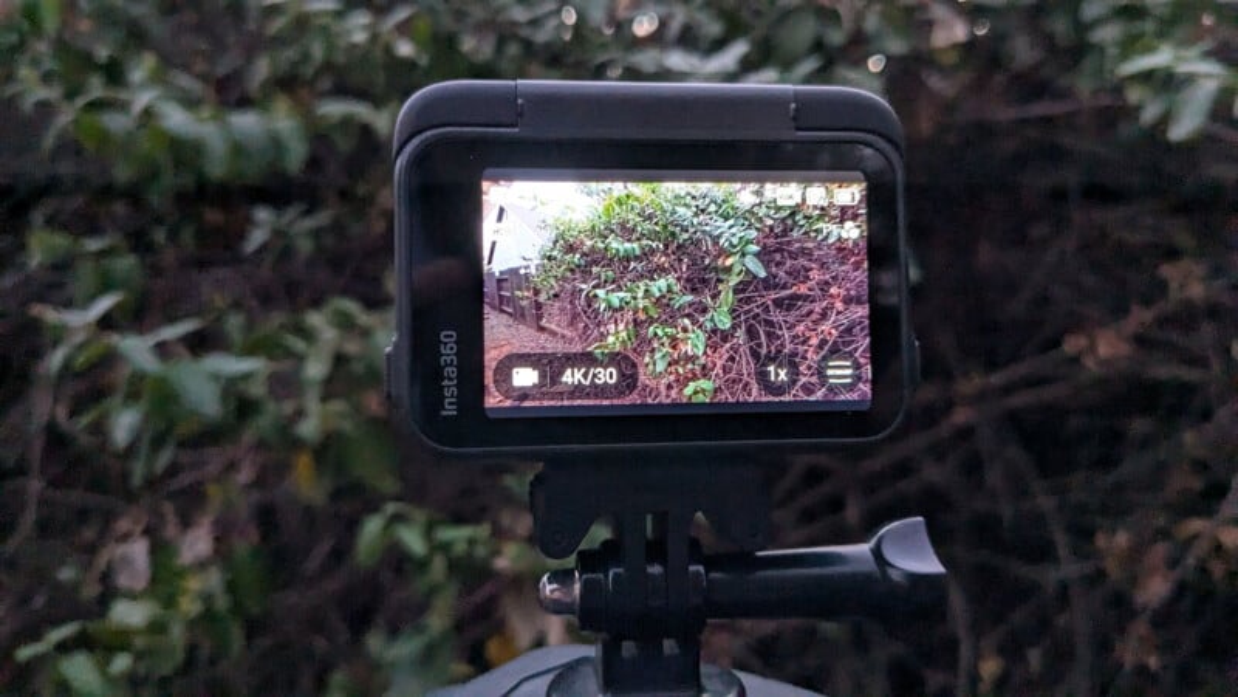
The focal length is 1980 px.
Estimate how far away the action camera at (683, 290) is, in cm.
27.5
